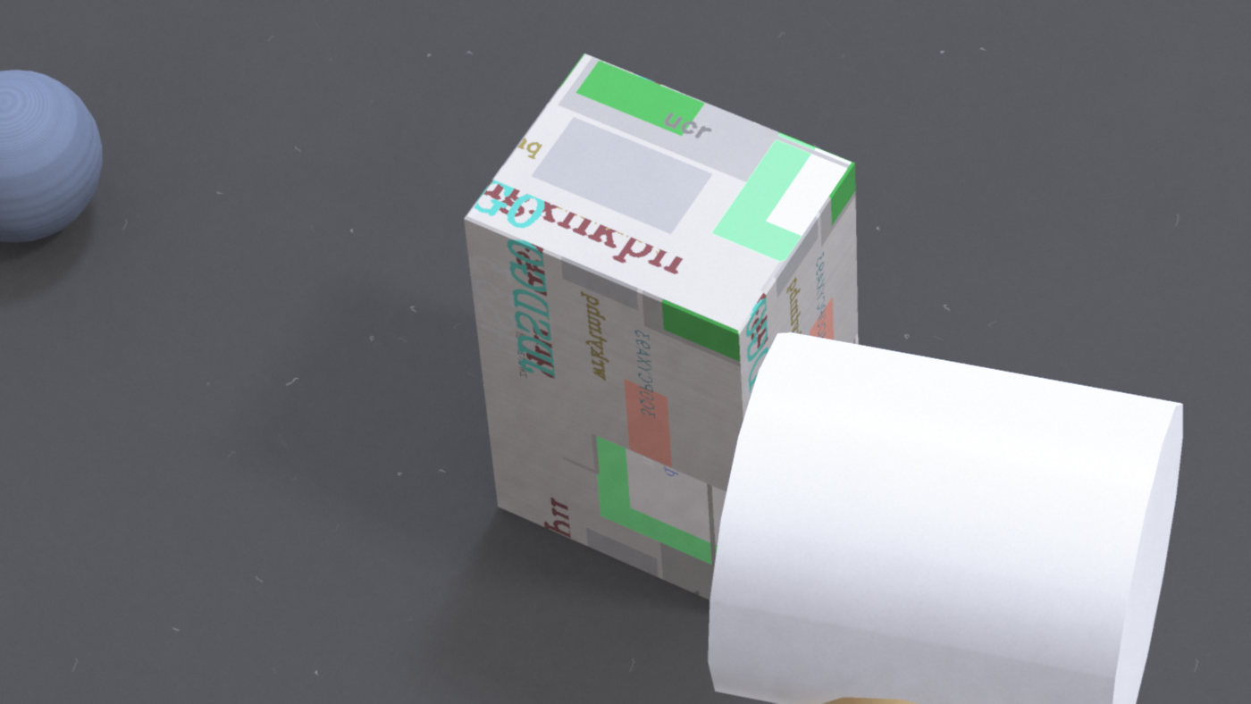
### Less than 13 feet from the camera: is that where the spot at pixel (246, 285) is?
yes

### How far away does the box at (646, 307) sit from the point where this was shot, in feet? Round it.
5 feet

### Who's closer to the camera, the spot at pixel (815, 215) or the spot at pixel (742, 34)?
the spot at pixel (815, 215)

### How far away from the viewer does the spot at pixel (449, 659) sit, in feet? Round it.
5 feet

### Are the camera and the spot at pixel (1238, 541) separated by more than 3.3 feet?
yes

### Is the spot at pixel (619, 197) less than 12 feet away from where the picture was taken?
yes

### Distance of the spot at pixel (684, 268) from the lens, in feet? Round it.
5 feet

